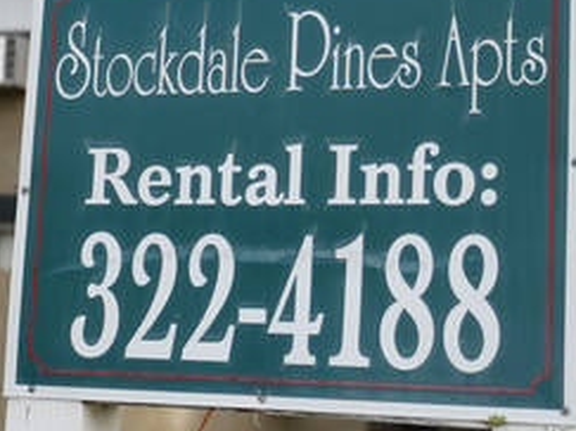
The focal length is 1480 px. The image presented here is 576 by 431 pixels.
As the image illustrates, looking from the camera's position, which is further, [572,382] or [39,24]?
[39,24]

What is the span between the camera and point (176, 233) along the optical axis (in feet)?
12.7

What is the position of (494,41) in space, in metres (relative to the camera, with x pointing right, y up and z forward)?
(0.50, 0.42, 3.58)

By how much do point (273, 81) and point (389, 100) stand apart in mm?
339

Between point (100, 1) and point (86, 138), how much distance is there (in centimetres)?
39

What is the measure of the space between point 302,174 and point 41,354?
845 millimetres

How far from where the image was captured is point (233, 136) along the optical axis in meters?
3.86

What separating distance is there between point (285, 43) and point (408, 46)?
0.35 m

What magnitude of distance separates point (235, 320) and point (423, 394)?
1.75ft

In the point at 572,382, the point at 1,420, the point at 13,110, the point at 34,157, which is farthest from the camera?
the point at 13,110

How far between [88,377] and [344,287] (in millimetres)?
733

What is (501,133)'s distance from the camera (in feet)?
11.6

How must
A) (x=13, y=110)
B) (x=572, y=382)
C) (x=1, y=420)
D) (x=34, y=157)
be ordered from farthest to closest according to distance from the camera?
(x=13, y=110), (x=1, y=420), (x=34, y=157), (x=572, y=382)

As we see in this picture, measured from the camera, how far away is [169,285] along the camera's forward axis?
385cm

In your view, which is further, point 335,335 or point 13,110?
point 13,110

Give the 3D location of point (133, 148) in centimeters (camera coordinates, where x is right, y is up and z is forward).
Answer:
(-41, 18, 397)

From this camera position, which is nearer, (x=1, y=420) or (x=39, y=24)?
(x=39, y=24)

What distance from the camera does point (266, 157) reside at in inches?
150

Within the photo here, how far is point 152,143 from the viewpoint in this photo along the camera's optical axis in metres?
3.95

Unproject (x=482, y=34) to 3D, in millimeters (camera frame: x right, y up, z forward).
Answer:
(476, 444, 3604)

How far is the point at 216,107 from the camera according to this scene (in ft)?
12.8

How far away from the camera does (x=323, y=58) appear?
12.4ft

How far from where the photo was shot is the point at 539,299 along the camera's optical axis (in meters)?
3.44
